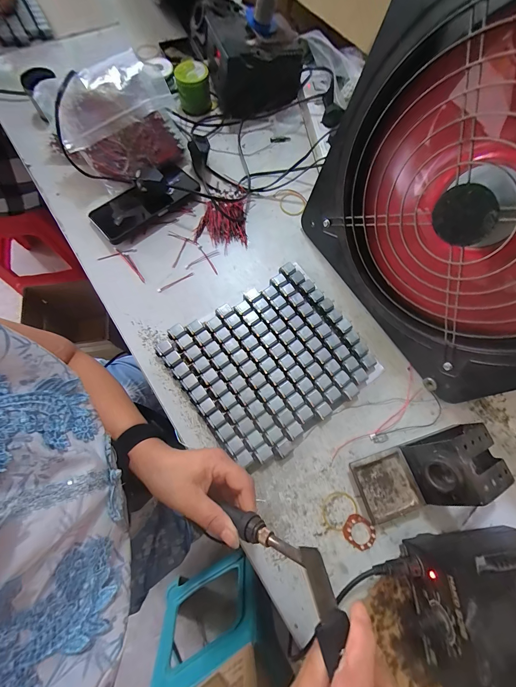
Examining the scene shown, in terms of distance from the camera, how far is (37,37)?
1.823ft

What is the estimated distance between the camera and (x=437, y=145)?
259 mm

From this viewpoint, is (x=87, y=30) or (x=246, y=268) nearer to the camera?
(x=246, y=268)

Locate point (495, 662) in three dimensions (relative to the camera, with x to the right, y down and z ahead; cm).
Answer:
(19.9, 26.8, 23.9)

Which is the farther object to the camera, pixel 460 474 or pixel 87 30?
pixel 87 30

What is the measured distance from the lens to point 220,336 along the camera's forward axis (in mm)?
392

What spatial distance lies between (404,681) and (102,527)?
0.357 meters

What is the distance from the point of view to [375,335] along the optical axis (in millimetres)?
421

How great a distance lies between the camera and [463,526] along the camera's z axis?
0.346m

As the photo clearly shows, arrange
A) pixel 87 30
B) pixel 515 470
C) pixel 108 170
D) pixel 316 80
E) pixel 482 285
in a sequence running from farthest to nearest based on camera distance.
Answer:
pixel 87 30 → pixel 316 80 → pixel 108 170 → pixel 515 470 → pixel 482 285

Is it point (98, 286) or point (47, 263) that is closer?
point (98, 286)

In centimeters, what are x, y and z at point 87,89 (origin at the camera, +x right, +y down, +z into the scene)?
(-24.4, -36.3, 40.8)

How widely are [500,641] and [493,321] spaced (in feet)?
0.932

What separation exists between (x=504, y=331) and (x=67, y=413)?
0.424 meters

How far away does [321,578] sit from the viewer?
0.672 ft

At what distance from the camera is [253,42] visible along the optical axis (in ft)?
1.552

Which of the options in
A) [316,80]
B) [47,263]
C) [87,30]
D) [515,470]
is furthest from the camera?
[47,263]

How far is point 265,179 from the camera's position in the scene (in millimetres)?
484

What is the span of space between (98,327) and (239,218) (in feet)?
3.030

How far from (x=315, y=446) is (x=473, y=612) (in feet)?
0.641

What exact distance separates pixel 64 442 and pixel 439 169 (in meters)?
0.410

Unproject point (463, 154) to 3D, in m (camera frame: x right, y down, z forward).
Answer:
(0.179, -0.165, 0.249)

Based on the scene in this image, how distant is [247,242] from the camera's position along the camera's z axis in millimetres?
453
